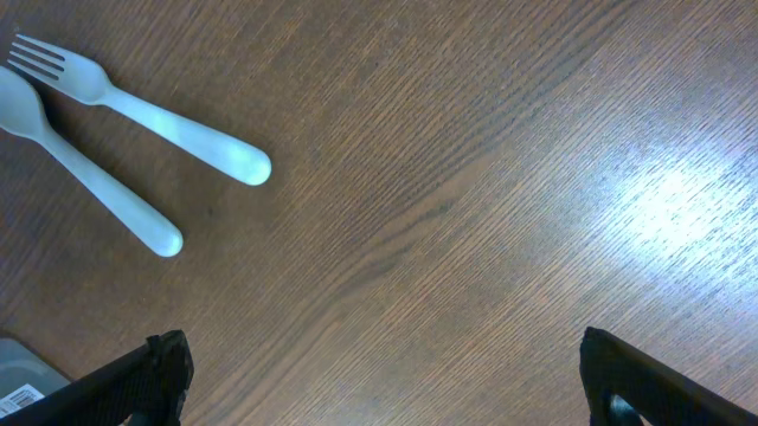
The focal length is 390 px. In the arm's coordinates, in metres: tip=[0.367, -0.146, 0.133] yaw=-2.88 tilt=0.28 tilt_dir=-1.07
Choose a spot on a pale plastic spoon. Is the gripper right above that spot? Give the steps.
Pale plastic spoon: pixel (21, 113)
Going straight down, the gripper lands at: (392, 233)
Offset right in the image ≈ -0.222 m
Offset up in the image ≈ 0.071 m
Image right, in the arm's axes = (cos(yaw), sin(yaw)) = (cos(-2.88), sin(-2.88)) = (-0.966, -0.259)
Image up, in the arm's axes = (-sin(yaw), cos(yaw)) = (0.259, -0.966)
Move = offset right · image right + offset up · image up = -0.222 · (-0.966, -0.259) + 0.071 · (0.259, -0.966) = (0.233, -0.011) m
Goal = tip + move = (0.367, -0.146) + (0.233, -0.011) = (0.600, -0.157) m
Distance to move = √(0.233² + (-0.011)²) = 0.233 m
Lined up (within 0.02 m)? 0.233 ≥ 0.02, so no
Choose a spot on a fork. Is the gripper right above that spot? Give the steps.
Fork: pixel (79, 81)
Going straight down, the gripper lands at: (392, 233)
Offset right in the image ≈ -0.184 m
Offset up in the image ≈ 0.090 m
Image right, in the arm's axes = (cos(yaw), sin(yaw)) = (cos(-2.88), sin(-2.88)) = (-0.966, -0.259)
Image up, in the arm's axes = (-sin(yaw), cos(yaw)) = (0.259, -0.966)
Move = offset right · image right + offset up · image up = -0.184 · (-0.966, -0.259) + 0.090 · (0.259, -0.966) = (0.201, -0.039) m
Goal = tip + move = (0.367, -0.146) + (0.201, -0.039) = (0.568, -0.185) m
Distance to move = √(0.201² + (-0.039)²) = 0.205 m
Lined up (within 0.02 m)? 0.205 ≥ 0.02, so no
